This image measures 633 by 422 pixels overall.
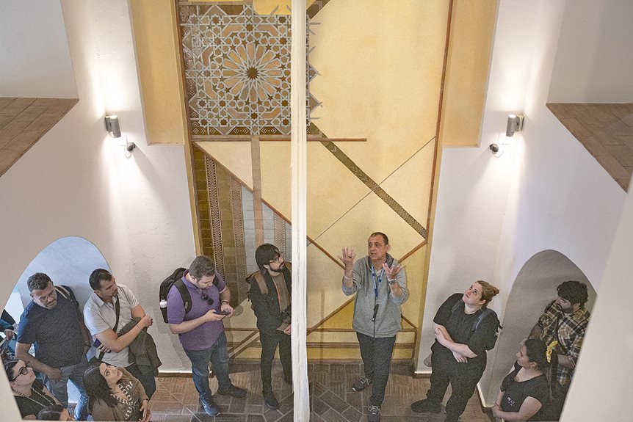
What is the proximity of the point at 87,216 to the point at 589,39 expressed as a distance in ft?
13.9

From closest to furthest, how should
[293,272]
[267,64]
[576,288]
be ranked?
[293,272] → [576,288] → [267,64]

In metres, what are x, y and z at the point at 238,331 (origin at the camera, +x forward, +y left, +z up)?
(6.48, 0.82, -1.26)

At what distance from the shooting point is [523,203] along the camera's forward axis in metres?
5.40

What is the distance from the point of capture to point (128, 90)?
5.43 m

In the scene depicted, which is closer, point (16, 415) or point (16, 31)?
point (16, 415)

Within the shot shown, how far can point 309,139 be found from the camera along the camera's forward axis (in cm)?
570

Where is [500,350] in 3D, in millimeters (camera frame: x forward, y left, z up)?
(5953, -1772, -1344)

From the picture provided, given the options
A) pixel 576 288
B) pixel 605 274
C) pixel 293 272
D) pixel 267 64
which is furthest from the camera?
pixel 267 64

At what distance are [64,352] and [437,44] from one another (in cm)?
410

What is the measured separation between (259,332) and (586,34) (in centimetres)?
388

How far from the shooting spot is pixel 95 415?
4.49 metres

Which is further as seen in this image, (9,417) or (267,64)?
(267,64)

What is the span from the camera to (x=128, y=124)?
557 cm

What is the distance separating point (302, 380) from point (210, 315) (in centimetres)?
167

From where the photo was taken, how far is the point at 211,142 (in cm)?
573

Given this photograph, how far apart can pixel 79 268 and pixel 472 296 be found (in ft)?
11.2

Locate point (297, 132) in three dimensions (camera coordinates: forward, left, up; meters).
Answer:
(3.85, 0.12, 0.49)

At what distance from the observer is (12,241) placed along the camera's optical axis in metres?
3.99

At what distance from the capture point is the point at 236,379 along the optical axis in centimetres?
630

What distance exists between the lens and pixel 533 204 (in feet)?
17.0

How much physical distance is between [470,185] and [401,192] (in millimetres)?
642
